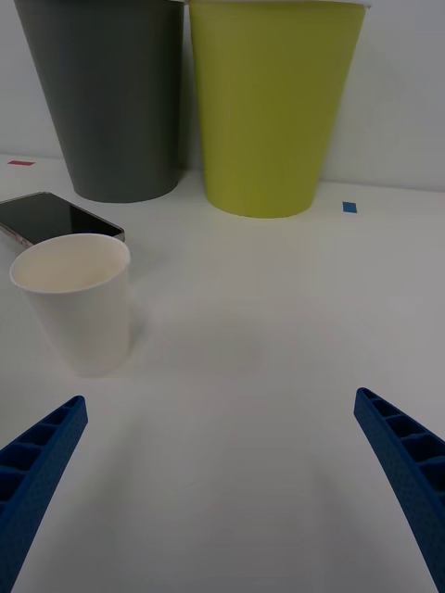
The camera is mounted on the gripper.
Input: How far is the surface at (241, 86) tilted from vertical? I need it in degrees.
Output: ~7 degrees.
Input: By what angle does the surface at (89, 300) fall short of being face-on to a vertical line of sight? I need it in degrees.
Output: ~81 degrees.
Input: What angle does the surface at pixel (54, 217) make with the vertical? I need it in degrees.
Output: ~90 degrees.
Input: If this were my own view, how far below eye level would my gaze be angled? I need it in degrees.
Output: ~37 degrees.
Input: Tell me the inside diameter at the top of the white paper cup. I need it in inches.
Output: ~2.6 in.
